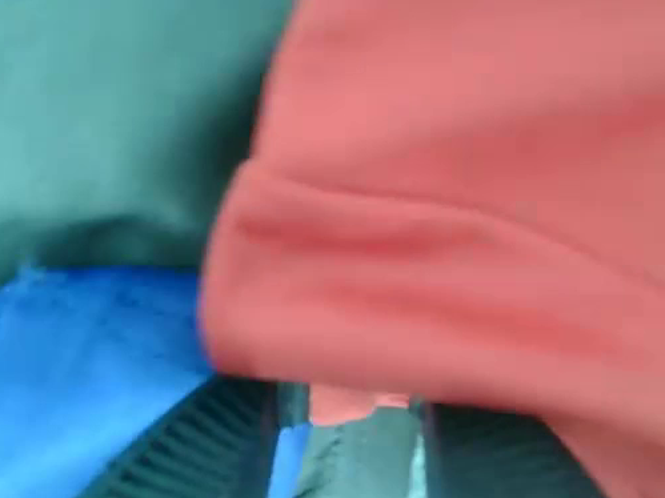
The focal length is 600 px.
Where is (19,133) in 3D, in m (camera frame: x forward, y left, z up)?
(0.104, 0.054, 0.020)

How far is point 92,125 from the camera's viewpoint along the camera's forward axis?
0.104m

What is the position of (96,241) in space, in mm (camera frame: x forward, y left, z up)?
(116, 45, 1)

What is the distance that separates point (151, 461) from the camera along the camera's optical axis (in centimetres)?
9.1

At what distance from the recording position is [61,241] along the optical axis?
11.5 centimetres

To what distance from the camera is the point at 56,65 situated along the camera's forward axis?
0.329 ft

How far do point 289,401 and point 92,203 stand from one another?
5.2 cm

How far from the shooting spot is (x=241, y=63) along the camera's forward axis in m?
0.103

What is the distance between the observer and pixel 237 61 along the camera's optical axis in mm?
103

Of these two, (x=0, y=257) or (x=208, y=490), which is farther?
(x=0, y=257)

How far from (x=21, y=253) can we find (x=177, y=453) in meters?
0.052

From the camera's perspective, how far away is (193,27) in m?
0.099

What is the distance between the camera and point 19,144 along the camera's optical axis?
105 mm

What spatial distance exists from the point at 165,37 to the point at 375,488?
0.350 ft

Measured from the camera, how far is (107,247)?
11.7cm

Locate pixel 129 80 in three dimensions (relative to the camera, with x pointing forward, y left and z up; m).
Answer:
(0.102, 0.034, 0.028)

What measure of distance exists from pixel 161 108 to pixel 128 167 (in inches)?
0.48
